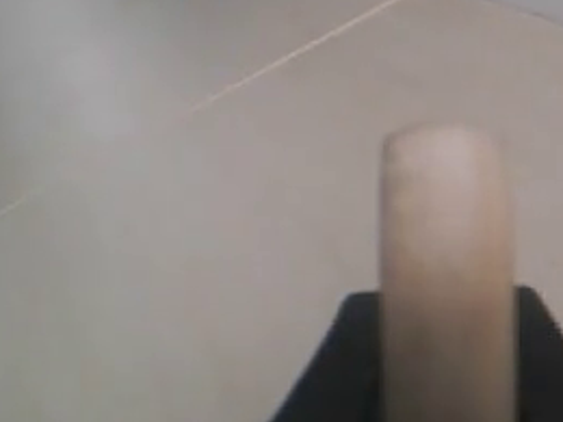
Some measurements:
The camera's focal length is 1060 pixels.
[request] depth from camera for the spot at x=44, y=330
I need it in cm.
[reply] Somewhere near 63.9 cm.
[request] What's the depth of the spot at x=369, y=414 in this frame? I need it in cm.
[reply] 10.0 cm or so.
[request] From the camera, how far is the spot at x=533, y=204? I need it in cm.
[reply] It's roughly 50.1 cm from the lens.
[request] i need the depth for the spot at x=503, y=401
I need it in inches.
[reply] About 3.5 in.
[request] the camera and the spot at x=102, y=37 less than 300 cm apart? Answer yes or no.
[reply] Yes.
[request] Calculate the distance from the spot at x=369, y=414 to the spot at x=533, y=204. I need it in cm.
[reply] Approximately 41.7 cm.
